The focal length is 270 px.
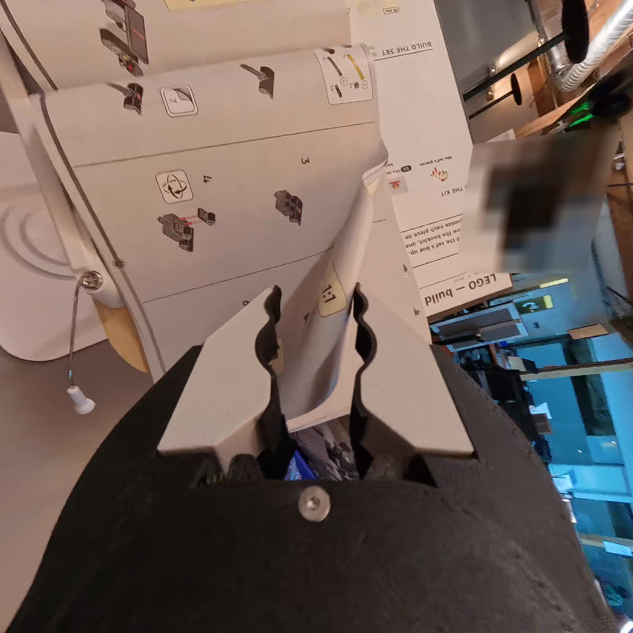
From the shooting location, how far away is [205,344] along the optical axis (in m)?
0.09

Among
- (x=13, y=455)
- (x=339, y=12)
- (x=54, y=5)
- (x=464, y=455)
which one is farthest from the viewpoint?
(x=13, y=455)

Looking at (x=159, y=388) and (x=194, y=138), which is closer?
(x=159, y=388)

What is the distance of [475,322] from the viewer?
1.10 meters

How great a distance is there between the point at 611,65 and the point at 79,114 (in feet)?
21.57

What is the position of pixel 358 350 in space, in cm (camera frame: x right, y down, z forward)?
(1.7, 1.3, 11.3)

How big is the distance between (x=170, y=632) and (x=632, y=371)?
7.59 metres

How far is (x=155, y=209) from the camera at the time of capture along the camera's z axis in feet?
0.53

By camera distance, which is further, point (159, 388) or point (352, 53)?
point (352, 53)

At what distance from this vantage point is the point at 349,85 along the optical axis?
0.17m

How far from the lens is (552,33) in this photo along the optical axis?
4.47m

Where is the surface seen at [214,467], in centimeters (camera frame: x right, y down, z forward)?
(-2.3, 3.4, 6.3)

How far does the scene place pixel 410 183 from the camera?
8.49 inches

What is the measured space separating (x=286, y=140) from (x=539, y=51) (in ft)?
9.62

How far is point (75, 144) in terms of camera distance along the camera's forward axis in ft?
0.46

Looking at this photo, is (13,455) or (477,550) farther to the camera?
(13,455)

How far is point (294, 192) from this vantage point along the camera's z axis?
183 millimetres

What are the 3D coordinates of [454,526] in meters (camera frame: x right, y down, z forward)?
(0.023, 0.036, 0.047)

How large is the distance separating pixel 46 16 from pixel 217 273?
0.15 metres

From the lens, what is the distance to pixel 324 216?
193 mm

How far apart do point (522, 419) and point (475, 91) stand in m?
2.87

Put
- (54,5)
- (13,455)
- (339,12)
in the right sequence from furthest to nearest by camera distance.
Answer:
1. (13,455)
2. (339,12)
3. (54,5)

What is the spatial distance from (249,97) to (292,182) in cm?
5.1
